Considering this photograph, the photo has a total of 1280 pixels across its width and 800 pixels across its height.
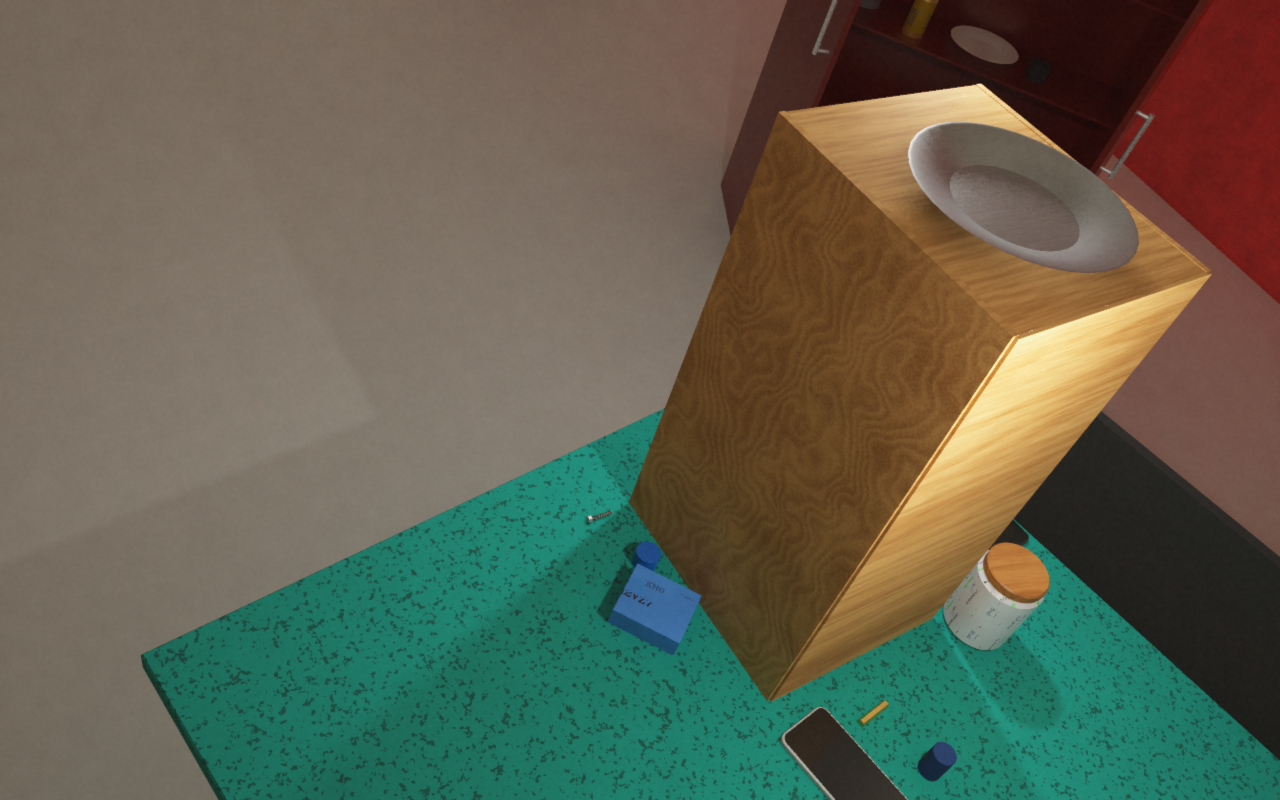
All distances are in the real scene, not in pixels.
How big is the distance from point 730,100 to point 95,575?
95.38 inches

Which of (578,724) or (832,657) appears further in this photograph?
(832,657)

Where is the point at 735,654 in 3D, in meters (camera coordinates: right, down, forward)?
(0.113, 0.300, 1.259)

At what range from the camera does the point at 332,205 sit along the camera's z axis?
2.636m

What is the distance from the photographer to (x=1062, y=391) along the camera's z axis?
97.6 centimetres

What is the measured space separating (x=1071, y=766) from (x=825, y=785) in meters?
0.328

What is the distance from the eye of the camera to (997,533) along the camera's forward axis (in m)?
1.232

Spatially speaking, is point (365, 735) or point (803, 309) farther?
point (365, 735)

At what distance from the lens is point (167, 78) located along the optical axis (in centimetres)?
282.5

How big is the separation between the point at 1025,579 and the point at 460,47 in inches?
102.36

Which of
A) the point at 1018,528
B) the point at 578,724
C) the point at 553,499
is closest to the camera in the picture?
the point at 578,724

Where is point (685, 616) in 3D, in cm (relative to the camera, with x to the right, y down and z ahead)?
(5.3, 25.2, 124.6)

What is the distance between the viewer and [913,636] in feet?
4.409

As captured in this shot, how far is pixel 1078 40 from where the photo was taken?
278.1 centimetres

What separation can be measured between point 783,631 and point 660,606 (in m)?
0.155

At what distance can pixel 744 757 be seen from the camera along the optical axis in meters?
1.173

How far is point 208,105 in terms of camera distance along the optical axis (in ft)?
9.149

